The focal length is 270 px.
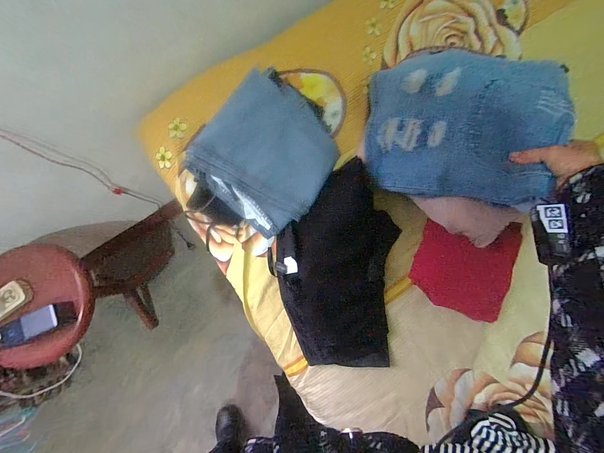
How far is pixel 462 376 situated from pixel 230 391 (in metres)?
0.887

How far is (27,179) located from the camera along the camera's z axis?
0.587 meters

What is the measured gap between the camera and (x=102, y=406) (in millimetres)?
1070

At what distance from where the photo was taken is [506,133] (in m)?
0.397

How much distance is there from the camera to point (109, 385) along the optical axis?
107.5 cm

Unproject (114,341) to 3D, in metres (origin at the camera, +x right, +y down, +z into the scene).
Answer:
(-0.757, 0.461, 1.073)

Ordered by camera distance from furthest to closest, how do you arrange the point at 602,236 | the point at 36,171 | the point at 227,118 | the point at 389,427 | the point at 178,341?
the point at 178,341 > the point at 36,171 > the point at 389,427 > the point at 227,118 > the point at 602,236

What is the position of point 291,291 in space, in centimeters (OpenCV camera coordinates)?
(-2.1, 12.7, 52.0)

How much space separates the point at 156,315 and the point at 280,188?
937 mm

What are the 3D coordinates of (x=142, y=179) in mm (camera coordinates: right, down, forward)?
(-496, -146, 827)

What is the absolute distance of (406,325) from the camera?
52.8 centimetres

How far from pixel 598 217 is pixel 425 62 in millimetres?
329

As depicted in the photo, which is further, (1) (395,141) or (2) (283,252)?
(2) (283,252)

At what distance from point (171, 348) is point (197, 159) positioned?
983mm

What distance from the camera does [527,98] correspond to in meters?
0.397

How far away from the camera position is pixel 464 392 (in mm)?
518

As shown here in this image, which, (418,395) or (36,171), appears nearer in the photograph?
(418,395)

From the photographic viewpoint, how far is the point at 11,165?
55.1cm

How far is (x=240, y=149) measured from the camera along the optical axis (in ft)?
1.517

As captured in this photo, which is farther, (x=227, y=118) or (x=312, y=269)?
(x=312, y=269)

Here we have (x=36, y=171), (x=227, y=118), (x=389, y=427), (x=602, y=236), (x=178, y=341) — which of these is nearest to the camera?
(x=602, y=236)

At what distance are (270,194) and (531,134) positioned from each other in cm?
40.9

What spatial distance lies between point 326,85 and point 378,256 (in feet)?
1.232
